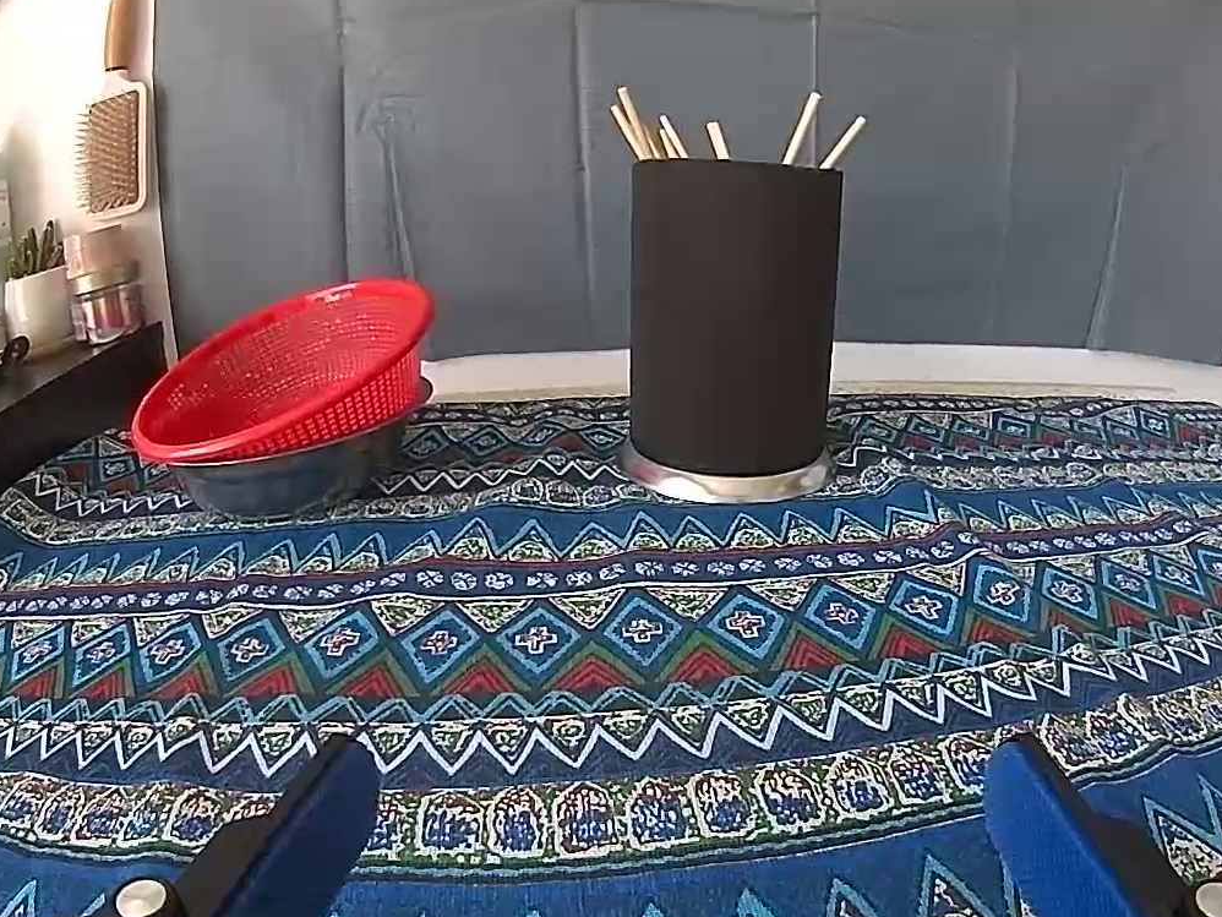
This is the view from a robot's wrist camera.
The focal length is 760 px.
Moving the dark bowl at (322, 475) toward the black cylindrical holder at (730, 243): up or down, as seen in the picture?
Answer:
up
Where is the black cylindrical holder at (730, 243) relative to the red perforated plastic colander in the image, left or right?
Answer:
right
If the camera stays put, does the dark bowl at (322, 475) need to go right or left to end up horizontally centred?
Answer:
right
Assess: is the black cylindrical holder at (730, 243) too wide for a finger spread of 20 cm? Reply YES or NO.
Answer:
NO
